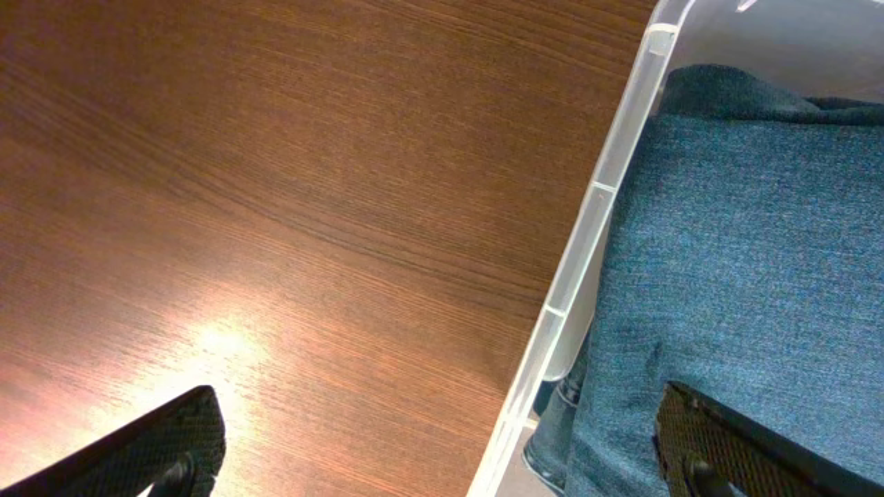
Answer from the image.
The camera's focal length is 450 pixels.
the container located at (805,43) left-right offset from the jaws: right 21.3 centimetres
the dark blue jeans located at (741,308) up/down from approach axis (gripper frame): down 2.4 centimetres
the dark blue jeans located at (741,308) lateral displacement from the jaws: right 11.7 centimetres
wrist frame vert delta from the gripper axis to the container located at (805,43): up 6.6 centimetres
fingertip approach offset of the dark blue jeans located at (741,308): 7.5 centimetres
